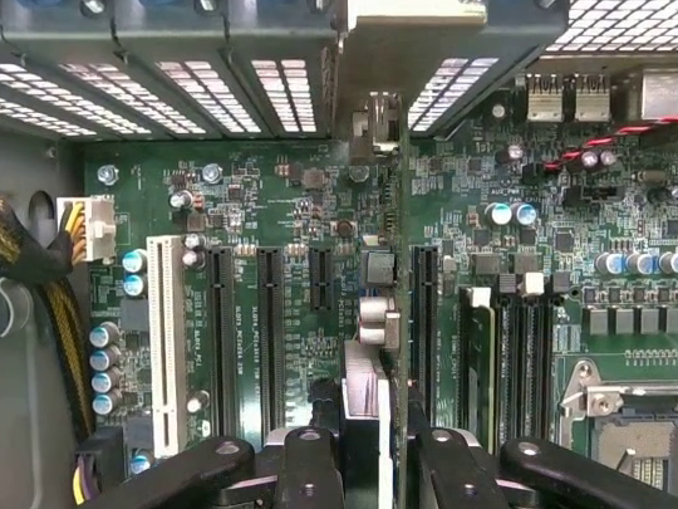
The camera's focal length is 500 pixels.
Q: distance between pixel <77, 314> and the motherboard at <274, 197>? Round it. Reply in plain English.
It comes to 0.09m.
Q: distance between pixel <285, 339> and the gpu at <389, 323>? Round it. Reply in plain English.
Close to 0.08m.
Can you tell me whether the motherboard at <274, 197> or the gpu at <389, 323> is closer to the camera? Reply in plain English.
The gpu is closer to the camera.
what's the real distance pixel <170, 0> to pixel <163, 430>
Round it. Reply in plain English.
0.16m
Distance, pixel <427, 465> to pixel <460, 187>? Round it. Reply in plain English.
About 0.13m.
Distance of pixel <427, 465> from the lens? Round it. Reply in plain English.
Approximately 0.10m.
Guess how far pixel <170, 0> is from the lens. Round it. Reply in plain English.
0.09m.
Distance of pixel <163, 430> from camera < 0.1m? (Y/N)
N
